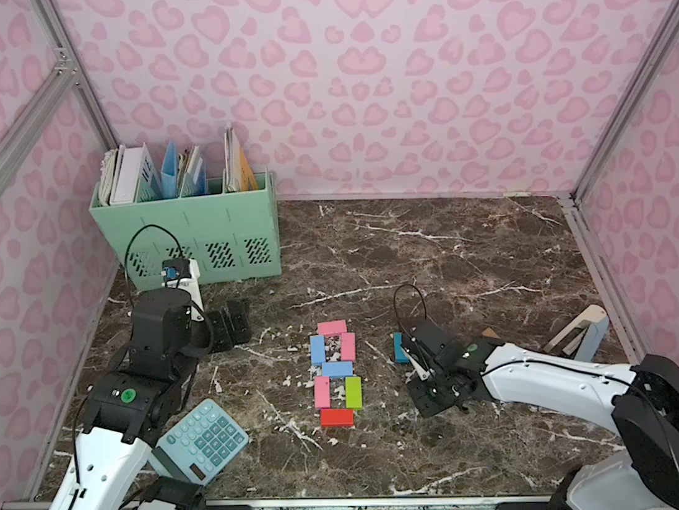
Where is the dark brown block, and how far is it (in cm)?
(418, 324), 72.4 cm
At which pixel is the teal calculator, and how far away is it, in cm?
(200, 445), 82.0 cm
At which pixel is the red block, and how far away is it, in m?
(333, 417), 0.867 m
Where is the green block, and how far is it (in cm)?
(353, 386), 90.3 cm
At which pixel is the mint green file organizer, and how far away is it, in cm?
(233, 234), 95.4 cm
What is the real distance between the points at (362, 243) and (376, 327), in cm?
23.4
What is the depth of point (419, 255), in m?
1.12
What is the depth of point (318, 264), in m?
1.10
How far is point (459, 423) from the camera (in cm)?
86.2
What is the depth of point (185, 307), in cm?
55.4
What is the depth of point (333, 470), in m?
0.81
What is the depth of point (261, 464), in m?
0.82
